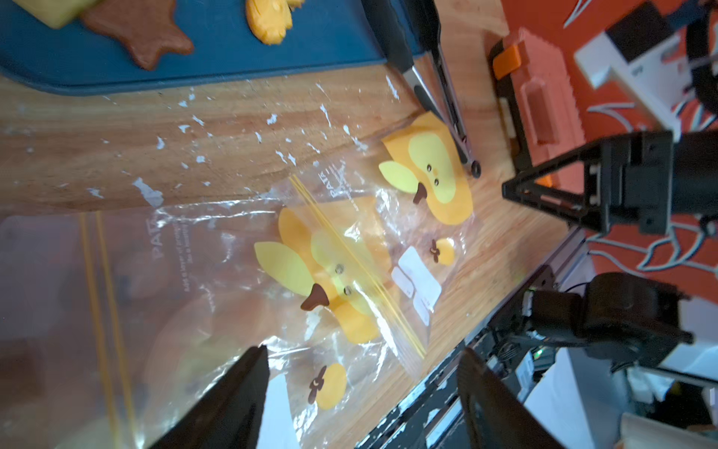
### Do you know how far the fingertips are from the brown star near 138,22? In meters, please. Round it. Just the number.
0.23

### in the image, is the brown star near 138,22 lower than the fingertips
no

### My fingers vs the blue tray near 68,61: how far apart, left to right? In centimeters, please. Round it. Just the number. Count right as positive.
-17

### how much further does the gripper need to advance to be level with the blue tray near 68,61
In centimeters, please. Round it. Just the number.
11

